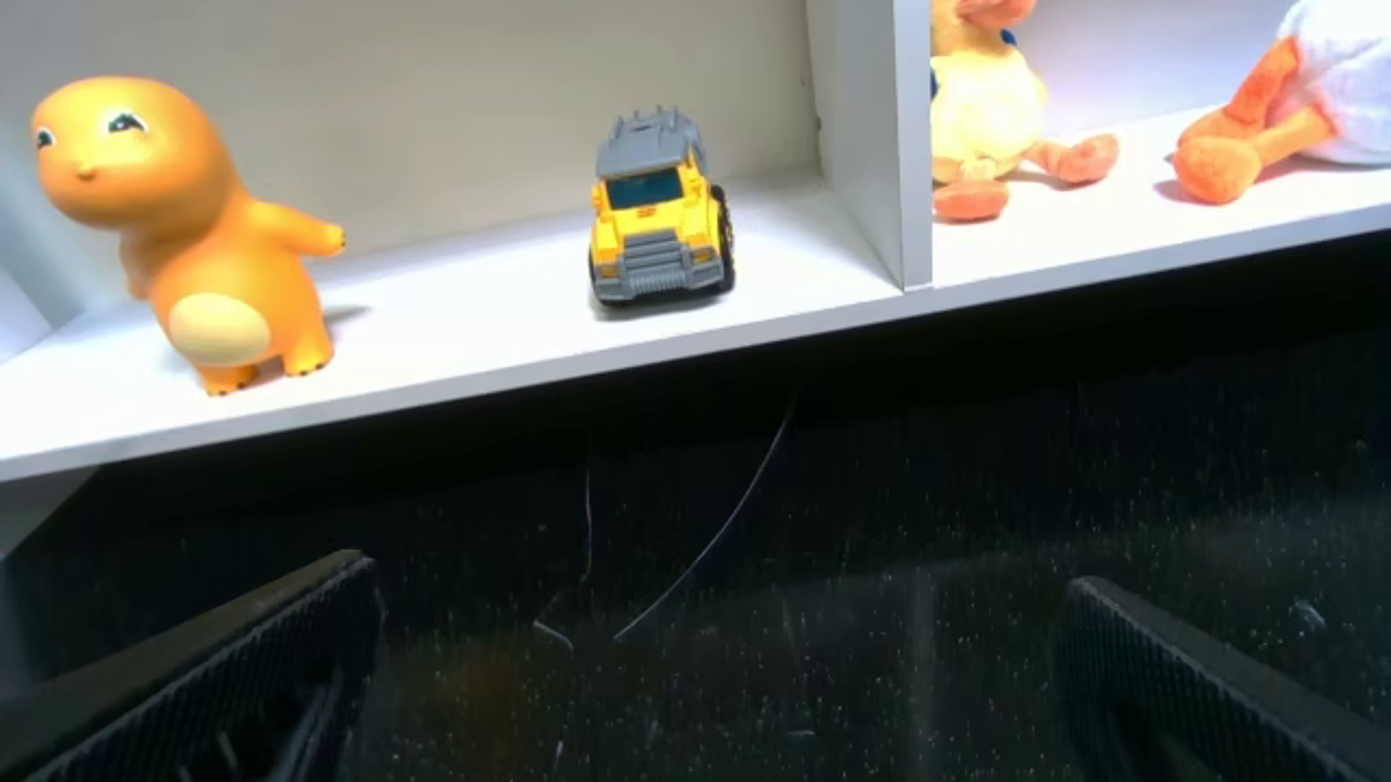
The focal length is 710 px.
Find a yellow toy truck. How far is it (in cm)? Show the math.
Pixel: (659, 207)
Edge pixels: (651, 112), (663, 298)
Size in pixels = √((663 - 651)² + (298 - 112)²) = 186 px
Physical size ≈ 8.6 cm
Depth = focal length · physical size / size in pixels = 710 · 8.6 / 186 = 32.8 cm
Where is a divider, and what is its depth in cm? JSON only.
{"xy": [857, 131], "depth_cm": 32.1}
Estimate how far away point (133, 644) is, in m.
0.342
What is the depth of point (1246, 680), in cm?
6.6
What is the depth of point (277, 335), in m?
0.323
